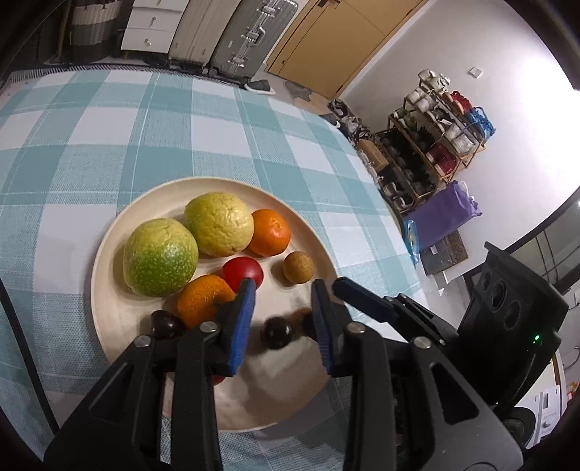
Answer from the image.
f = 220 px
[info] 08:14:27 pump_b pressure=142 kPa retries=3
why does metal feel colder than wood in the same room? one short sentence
metal conducts heat away from your skin faster than wood does.

For this image, determine the depth of the dark round fruit at <276, 332>. Reply in plain English.
Maybe 14.9cm.

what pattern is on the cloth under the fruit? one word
checked

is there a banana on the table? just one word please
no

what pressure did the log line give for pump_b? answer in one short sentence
the pressure for pump_b was 142 kPa.

Please report the distance between the lens and the speckled green citrus at <160, 258>. Reply in plain English.
Roughly 12.2cm.

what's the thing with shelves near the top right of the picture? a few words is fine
a rack full of shoes

